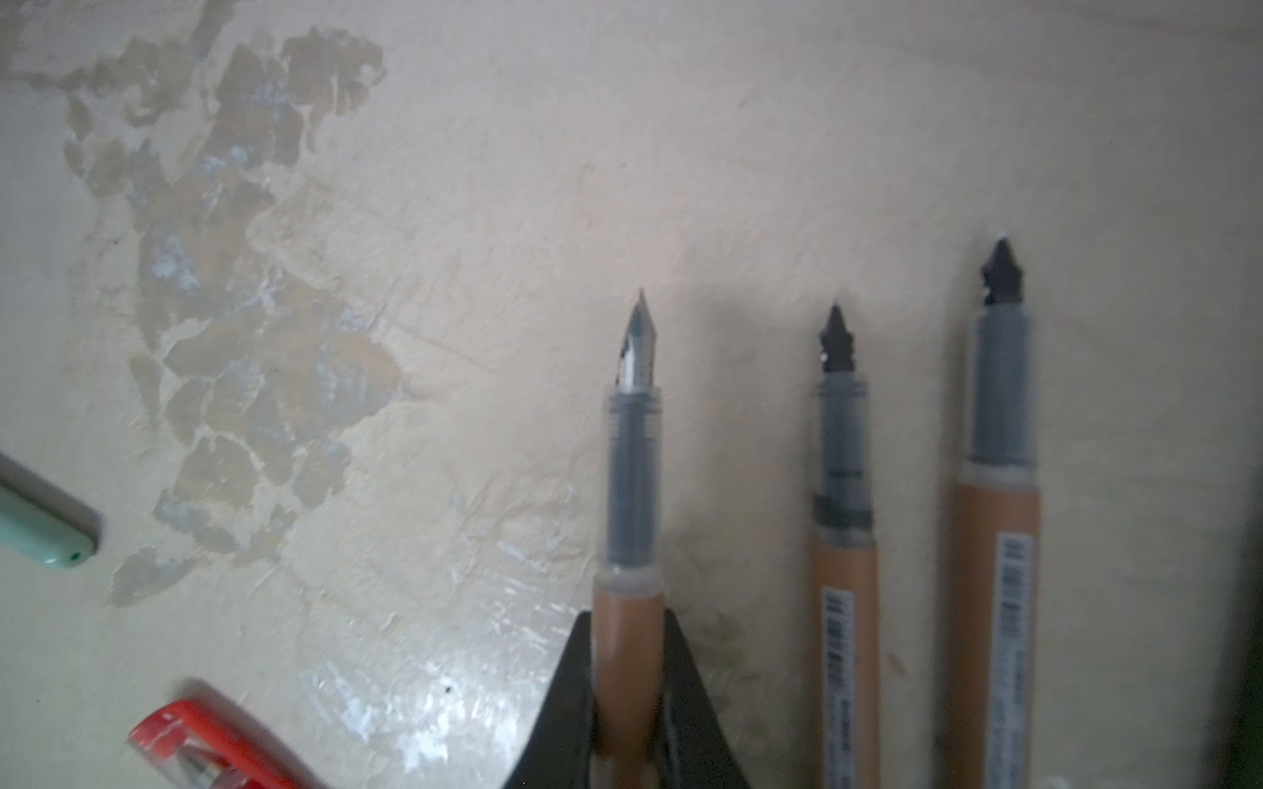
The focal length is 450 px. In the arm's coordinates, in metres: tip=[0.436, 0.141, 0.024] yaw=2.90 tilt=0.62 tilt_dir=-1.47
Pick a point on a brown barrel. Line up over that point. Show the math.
Brown barrel: pixel (627, 605)
Where the gripper would land: (626, 630)
Error right in the image ~ 0.008 m
Error up in the image ~ 0.016 m
Image right, in the arm's axes = (cos(yaw), sin(yaw)) = (cos(2.90), sin(2.90)) = (-0.971, 0.239)
Image up, in the arm's axes = (-sin(yaw), cos(yaw)) = (-0.239, -0.971)
Move = error right * image right + error up * image up = 0.008 * (-0.971, 0.239) + 0.016 * (-0.239, -0.971) = (-0.012, -0.014) m
Goal = tip + move = (0.436, 0.141) + (-0.012, -0.014) = (0.424, 0.127) m
Length of the move = sqrt((-0.012)**2 + (-0.014)**2) = 0.018 m
Lined up to begin with (within 0.02 m)? 0.018 < 0.02, so yes
